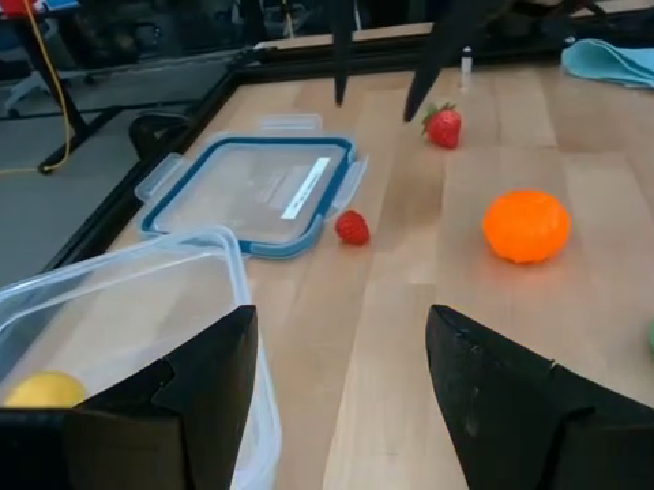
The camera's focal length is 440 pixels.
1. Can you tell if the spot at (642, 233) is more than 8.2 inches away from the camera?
Yep.
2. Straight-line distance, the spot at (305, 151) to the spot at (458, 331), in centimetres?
Best guess: 37.4 centimetres.
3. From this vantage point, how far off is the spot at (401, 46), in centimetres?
About 58.9 centimetres from the camera.
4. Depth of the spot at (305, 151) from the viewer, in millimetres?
The depth is 443 millimetres.
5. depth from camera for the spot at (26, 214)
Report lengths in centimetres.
216.1 centimetres.
